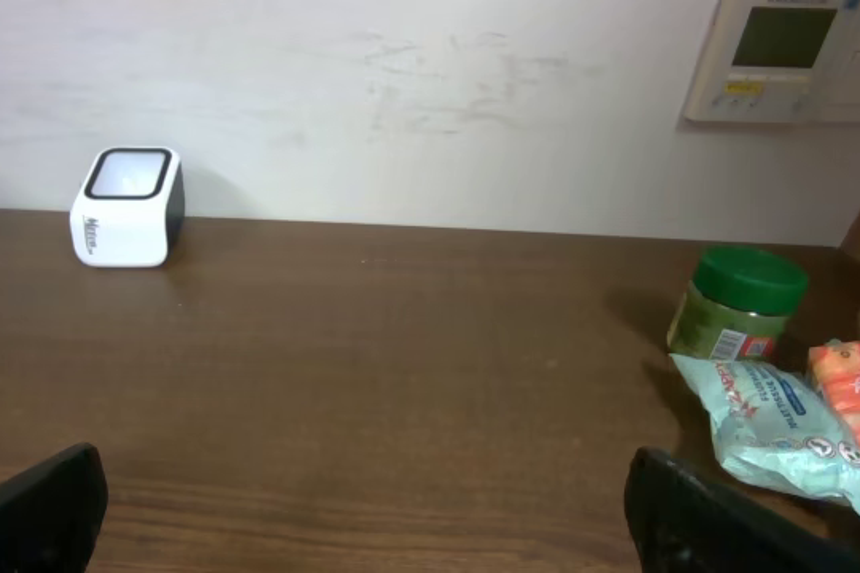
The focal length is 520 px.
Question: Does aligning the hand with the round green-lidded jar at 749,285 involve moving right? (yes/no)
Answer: Yes.

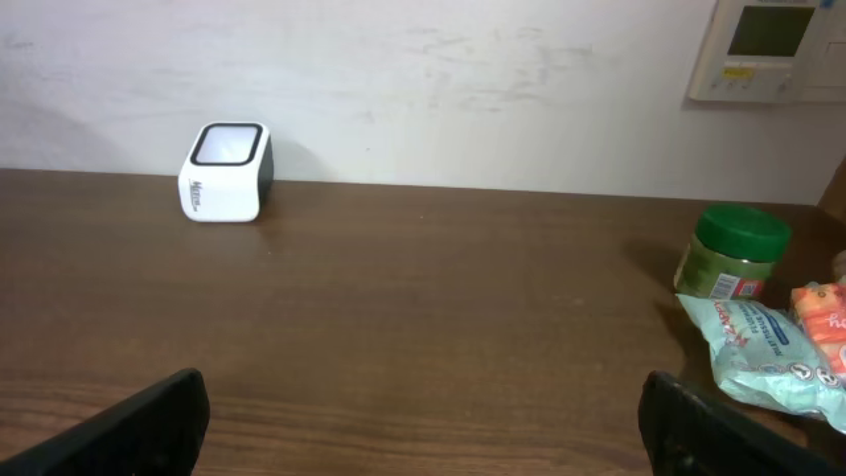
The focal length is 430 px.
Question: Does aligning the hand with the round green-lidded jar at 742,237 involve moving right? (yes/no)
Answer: Yes.

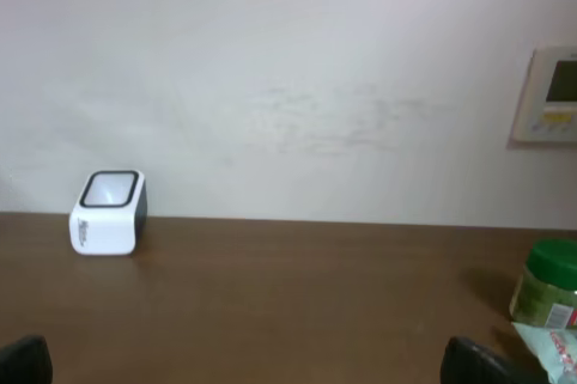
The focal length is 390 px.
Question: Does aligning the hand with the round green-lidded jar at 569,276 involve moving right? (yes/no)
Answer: Yes.

